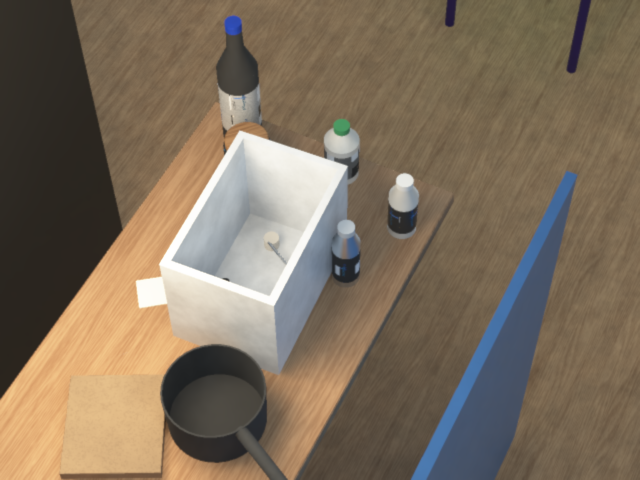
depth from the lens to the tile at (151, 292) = 7.7ft
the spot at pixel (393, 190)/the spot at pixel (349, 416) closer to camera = the spot at pixel (393, 190)
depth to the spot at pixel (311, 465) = 10.0ft
